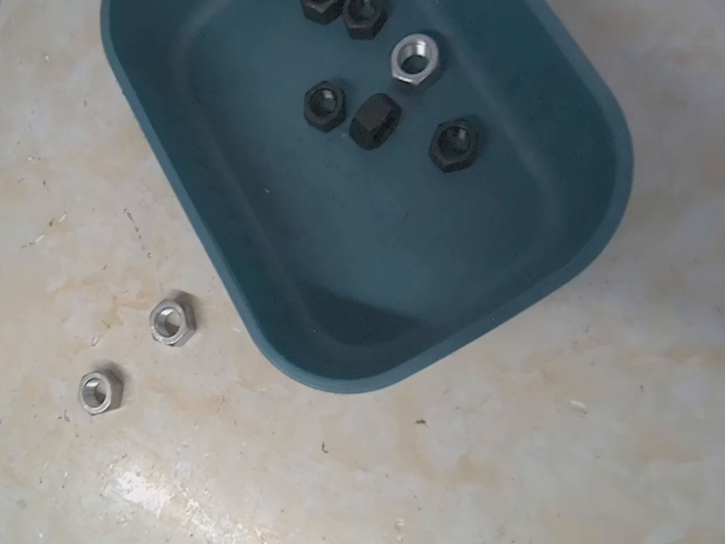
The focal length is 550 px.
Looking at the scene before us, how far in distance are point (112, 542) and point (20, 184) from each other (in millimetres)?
227

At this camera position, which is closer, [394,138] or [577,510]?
[577,510]

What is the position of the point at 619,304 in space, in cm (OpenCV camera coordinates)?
(11.3, 1.6, 28.4)

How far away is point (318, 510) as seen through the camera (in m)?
0.29

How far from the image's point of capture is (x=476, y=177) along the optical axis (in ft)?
0.97

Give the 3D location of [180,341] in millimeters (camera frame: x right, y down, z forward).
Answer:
(-107, 38, 304)

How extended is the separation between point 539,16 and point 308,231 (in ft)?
0.45

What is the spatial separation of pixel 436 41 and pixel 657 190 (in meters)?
0.12

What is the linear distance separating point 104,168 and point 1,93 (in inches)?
4.03

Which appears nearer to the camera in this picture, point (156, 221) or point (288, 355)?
point (288, 355)

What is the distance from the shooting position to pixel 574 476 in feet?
0.91

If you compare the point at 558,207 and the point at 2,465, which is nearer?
the point at 558,207

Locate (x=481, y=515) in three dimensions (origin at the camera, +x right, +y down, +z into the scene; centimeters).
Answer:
(5.5, 11.2, 28.0)

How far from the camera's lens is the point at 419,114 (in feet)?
1.00

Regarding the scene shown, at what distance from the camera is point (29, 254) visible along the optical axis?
0.33m

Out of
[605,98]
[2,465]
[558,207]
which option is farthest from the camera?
[2,465]

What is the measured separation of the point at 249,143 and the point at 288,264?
0.230 feet

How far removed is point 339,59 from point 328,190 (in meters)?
0.07

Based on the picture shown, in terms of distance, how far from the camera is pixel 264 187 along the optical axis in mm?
310

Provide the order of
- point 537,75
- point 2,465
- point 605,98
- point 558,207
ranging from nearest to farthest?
point 605,98, point 537,75, point 558,207, point 2,465

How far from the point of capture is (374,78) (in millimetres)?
310

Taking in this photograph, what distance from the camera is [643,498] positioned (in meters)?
0.27

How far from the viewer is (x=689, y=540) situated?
0.885 ft
